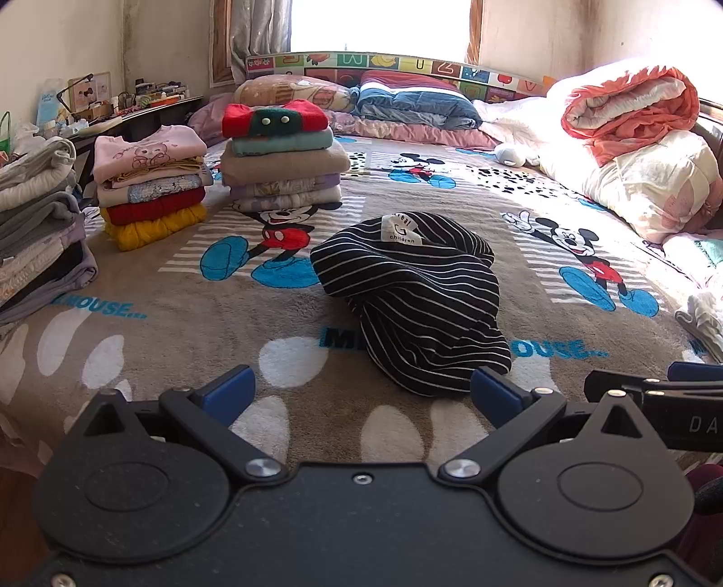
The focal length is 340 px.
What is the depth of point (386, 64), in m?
1.52
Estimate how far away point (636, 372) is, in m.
0.32
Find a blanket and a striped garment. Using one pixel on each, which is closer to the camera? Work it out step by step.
Blanket: at (621, 106), depth ≈ 70.6 cm
Striped garment: at (425, 300), depth ≈ 30.3 cm
Depths: 30.3 < 70.6
Closer: striped garment
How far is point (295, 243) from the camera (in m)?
0.53
